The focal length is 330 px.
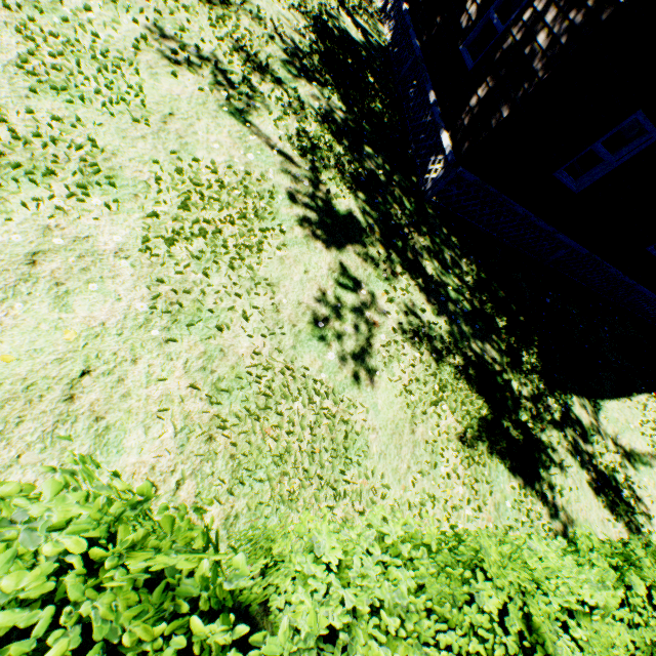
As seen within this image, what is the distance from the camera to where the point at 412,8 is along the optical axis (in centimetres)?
1027

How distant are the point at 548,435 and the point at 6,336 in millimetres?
8235

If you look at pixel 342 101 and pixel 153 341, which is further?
pixel 342 101

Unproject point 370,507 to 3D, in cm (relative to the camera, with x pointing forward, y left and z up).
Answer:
(380, -49, -209)

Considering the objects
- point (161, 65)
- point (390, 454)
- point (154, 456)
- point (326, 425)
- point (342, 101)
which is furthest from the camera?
point (342, 101)

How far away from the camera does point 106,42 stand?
4727 millimetres

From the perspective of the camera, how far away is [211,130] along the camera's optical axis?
5121 mm

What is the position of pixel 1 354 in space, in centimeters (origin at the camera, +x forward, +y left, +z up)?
(273, 271, -22)

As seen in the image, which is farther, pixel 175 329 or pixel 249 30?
pixel 249 30

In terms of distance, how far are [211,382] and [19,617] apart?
8.97 feet

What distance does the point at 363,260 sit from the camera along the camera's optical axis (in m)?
5.73

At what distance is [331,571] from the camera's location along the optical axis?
1.90 m

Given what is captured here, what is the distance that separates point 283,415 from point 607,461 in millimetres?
7758

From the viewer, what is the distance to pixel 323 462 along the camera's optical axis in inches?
146

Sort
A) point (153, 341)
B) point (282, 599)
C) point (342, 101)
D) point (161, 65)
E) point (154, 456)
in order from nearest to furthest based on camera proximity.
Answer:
point (282, 599)
point (154, 456)
point (153, 341)
point (161, 65)
point (342, 101)

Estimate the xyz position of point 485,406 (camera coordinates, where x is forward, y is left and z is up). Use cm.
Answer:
(572, -274, -137)

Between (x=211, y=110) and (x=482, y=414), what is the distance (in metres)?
6.75

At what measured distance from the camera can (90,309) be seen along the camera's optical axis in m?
3.21

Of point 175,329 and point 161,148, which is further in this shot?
point 161,148

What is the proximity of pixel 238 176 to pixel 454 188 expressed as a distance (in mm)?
5201

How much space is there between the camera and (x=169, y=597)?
1.11 m

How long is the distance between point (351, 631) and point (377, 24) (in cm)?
1620

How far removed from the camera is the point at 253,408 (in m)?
3.63
